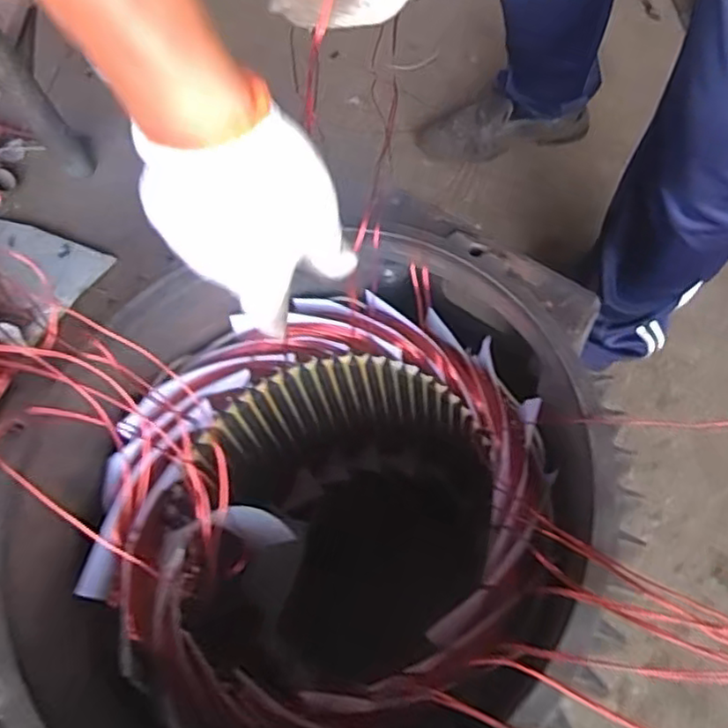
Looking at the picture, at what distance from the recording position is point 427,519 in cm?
73.8

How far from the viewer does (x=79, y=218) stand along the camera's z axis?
1067 millimetres

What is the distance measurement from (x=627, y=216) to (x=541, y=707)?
0.48 m

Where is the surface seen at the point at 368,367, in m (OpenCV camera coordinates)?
(0.007, -0.001, 0.573)

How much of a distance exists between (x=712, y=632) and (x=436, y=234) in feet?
0.94

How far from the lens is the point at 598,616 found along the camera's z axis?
0.34 m

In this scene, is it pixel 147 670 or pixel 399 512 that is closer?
pixel 147 670

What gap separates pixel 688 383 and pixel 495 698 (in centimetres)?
56.1

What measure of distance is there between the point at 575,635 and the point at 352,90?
103.0 centimetres

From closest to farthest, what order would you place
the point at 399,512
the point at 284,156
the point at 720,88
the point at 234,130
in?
1. the point at 234,130
2. the point at 284,156
3. the point at 720,88
4. the point at 399,512

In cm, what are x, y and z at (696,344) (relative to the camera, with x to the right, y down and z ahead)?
(46.0, -2.9, 84.3)

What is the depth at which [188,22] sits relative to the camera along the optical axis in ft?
0.88

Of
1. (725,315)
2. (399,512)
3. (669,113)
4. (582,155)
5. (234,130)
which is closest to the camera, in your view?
(234,130)

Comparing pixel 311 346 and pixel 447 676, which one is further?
pixel 311 346

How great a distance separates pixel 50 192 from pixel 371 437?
72.8 centimetres

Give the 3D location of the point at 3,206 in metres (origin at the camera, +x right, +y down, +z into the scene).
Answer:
(-0.571, -0.264, 1.081)

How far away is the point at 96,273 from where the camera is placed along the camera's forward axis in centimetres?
101.7

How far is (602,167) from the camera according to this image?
942 millimetres

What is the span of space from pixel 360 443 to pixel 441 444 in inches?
3.64

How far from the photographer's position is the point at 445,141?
1008 mm

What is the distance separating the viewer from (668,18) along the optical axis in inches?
41.78

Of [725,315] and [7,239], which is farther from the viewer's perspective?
[7,239]

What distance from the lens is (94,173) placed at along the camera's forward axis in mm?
1107
